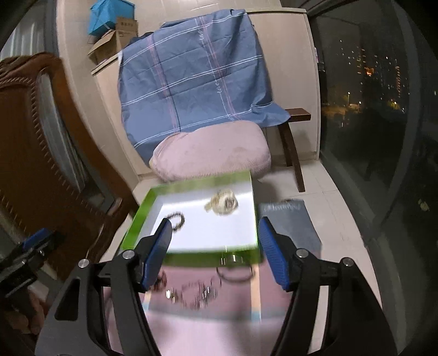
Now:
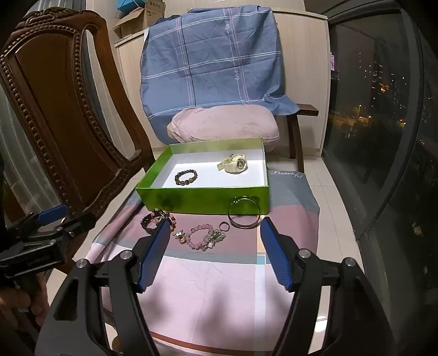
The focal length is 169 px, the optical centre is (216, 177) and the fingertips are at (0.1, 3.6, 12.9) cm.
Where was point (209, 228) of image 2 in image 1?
[201, 284]
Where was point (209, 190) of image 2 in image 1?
[197, 252]
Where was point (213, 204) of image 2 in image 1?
[203, 259]
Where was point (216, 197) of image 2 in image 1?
[206, 255]
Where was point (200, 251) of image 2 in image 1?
[193, 310]
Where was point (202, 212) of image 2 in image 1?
[193, 266]
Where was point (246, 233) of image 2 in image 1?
[239, 289]
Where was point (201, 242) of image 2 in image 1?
[193, 300]
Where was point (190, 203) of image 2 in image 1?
[180, 260]
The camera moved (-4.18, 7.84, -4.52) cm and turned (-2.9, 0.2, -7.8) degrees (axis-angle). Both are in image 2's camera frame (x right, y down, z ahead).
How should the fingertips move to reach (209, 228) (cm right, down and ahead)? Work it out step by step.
In image 1: (201, 284)
Lens distortion: too large to triangulate
Depth ≈ 31.1 cm
Right of the camera ≈ -1.3 cm
Down from the camera ≈ 9.6 cm
From the fingertips = (right, down, depth) - fingertips = (-1.3, 9.6, 31.1) - (0.1, 3.6, 12.9) = (-1.4, 6.0, 18.2) cm
Between the fingers? no
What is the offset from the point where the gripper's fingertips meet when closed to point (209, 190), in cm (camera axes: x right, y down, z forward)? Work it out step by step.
In image 1: (197, 252)
Lens distortion: too large to triangulate
Depth ≈ 29.9 cm
Right of the camera = (x - centre x) · depth / focal length = (209 - 216) · 29.9 / 169 = -1.2 cm
Down from the camera = (y - centre y) · depth / focal length = (190 - 177) · 29.9 / 169 = 2.3 cm
From the fingertips = (right, down, depth) - fingertips = (-1.2, 2.3, 29.9) - (0.1, 3.6, 12.9) = (-1.3, -1.3, 17.0) cm
Between the fingers? no
